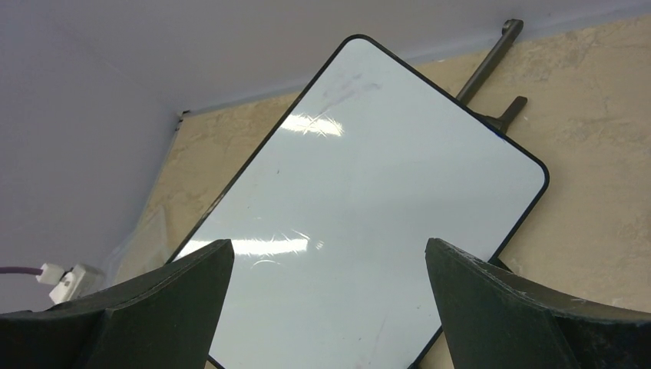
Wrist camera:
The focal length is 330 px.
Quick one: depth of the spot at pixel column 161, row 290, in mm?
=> 82 millimetres
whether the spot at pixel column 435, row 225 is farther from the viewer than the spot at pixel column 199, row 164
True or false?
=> false
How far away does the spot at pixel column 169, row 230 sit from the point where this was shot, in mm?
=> 733 millimetres
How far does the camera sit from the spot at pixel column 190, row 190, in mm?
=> 761 millimetres
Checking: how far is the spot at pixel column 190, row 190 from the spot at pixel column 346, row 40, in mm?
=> 526 millimetres
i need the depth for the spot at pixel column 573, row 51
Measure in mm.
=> 465 millimetres
